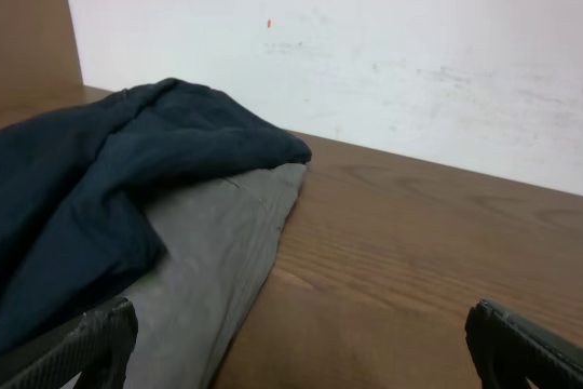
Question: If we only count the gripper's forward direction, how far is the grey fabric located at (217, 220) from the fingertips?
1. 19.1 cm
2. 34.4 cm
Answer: 1

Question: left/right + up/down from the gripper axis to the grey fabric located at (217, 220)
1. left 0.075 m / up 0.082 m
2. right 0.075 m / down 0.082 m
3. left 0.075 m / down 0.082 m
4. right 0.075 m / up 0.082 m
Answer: 3

